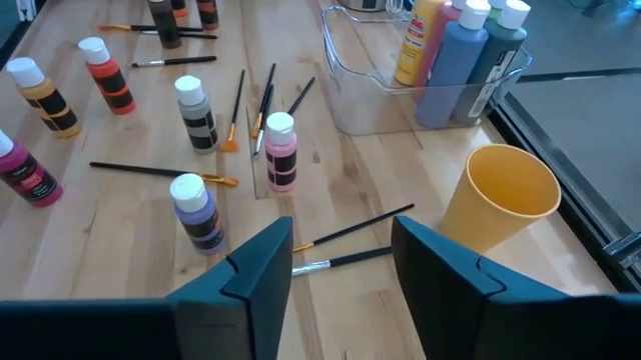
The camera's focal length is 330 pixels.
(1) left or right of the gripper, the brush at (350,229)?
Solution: right
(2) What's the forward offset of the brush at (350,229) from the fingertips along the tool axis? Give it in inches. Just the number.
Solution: 9
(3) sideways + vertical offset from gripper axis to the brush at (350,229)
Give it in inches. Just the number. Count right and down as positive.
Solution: 1, 5
